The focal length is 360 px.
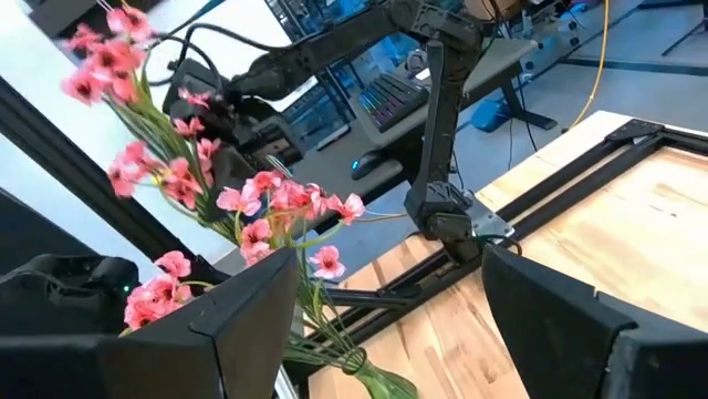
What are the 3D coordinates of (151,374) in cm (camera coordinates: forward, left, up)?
(4.3, 2.6, -2.1)

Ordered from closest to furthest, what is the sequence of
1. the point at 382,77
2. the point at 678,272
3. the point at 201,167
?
the point at 201,167, the point at 678,272, the point at 382,77

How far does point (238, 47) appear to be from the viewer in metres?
2.728

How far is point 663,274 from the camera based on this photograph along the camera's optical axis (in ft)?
1.441

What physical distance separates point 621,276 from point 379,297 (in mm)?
342

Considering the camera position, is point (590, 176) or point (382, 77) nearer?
point (590, 176)

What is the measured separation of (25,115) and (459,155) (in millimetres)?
2476

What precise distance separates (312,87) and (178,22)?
1129 mm

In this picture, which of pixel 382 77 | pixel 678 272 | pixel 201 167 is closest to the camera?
pixel 201 167

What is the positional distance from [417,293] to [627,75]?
240.9cm

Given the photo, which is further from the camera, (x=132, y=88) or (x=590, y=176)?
(x=590, y=176)

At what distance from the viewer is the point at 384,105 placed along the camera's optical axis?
1.038m

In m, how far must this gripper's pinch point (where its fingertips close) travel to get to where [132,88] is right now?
0.282

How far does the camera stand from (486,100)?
2822mm

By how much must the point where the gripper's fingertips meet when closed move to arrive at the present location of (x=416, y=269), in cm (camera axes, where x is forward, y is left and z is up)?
(55.7, -9.2, -11.1)

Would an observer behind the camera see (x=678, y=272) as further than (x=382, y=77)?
No

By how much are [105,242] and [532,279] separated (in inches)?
121.86

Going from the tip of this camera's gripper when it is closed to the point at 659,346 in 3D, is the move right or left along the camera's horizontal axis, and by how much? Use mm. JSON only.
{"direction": "right", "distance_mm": 34}

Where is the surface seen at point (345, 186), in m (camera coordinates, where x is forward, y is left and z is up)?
(1.024, 0.043, 0.037)

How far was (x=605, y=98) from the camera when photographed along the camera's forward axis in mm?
2155

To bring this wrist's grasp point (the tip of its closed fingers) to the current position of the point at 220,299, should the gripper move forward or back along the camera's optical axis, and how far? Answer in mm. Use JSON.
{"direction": "back", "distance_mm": 39}

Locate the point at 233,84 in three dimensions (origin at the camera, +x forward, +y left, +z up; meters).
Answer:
(0.432, 0.153, 0.138)

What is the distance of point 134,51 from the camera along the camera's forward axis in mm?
278

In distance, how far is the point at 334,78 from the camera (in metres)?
3.189

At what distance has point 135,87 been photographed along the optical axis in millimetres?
286

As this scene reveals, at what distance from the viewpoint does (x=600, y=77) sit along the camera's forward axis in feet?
7.752

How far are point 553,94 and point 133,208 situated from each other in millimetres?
2751
